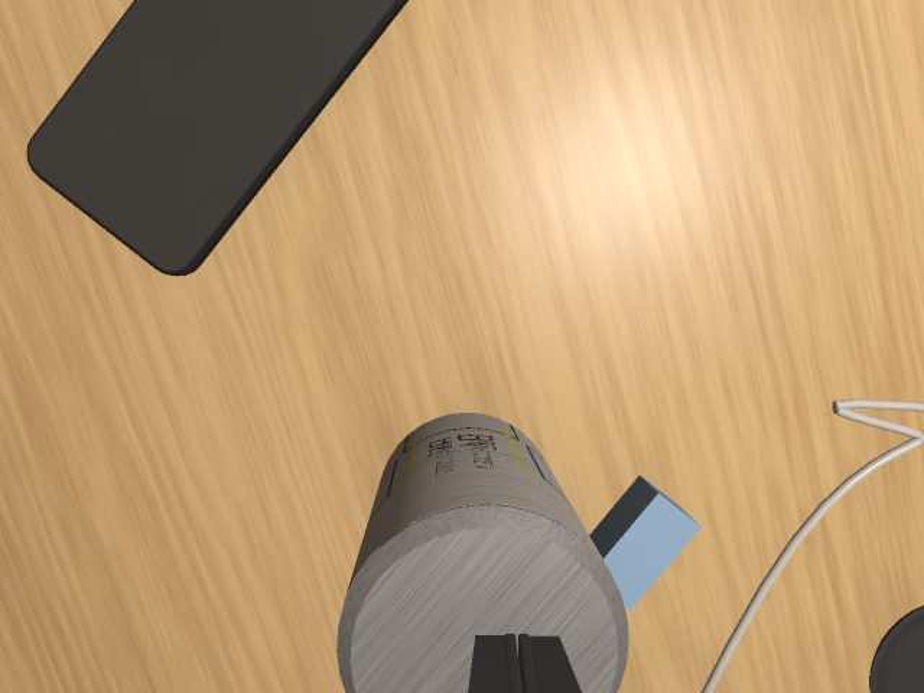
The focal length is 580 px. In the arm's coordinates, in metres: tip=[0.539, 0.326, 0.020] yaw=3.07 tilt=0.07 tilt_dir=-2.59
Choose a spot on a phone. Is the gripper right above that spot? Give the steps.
Phone: pixel (197, 114)
Spot straight below the gripper: (511, 637)
Error right in the image ≈ -0.111 m
Error up in the image ≈ 0.150 m
Image right, in the arm's axes = (cos(yaw), sin(yaw)) = (cos(3.07), sin(3.07)) = (-0.997, 0.072)
Image up, in the arm's axes = (-sin(yaw), cos(yaw)) = (-0.072, -0.997)
Move = error right * image right + error up * image up = -0.111 * (-0.997, 0.072) + 0.150 * (-0.072, -0.997) = (0.100, -0.158) m
New position = tip + move = (0.539, 0.326) + (0.100, -0.158) = (0.639, 0.168) m
Distance to move = sqrt(0.100^2 + (-0.158)^2) = 0.187 m
Lined up (within 0.02 m)? 0.187 >= 0.02, so no
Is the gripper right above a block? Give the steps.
Block: pixel (641, 539)
Spot straight below the gripper: (511, 637)
Error right in the image ≈ 0.063 m
Error up in the image ≈ -0.017 m (measured in the arm's xy plane; from this camera angle, the point appears above the landing spot)
Image right, in the arm's axes = (cos(yaw), sin(yaw)) = (cos(3.07), sin(3.07)) = (-0.997, 0.072)
Image up, in the arm's axes = (-sin(yaw), cos(yaw)) = (-0.072, -0.997)
Move = error right * image right + error up * image up = 0.063 * (-0.997, 0.072) + (-0.017) * (-0.072, -0.997) = (-0.062, 0.021) m
New position = tip + move = (0.539, 0.326) + (-0.062, 0.021) = (0.477, 0.347) m
Distance to move = sqrt((-0.062)^2 + 0.021^2) = 0.065 m
Lined up (within 0.02 m)? 0.065 >= 0.02, so no
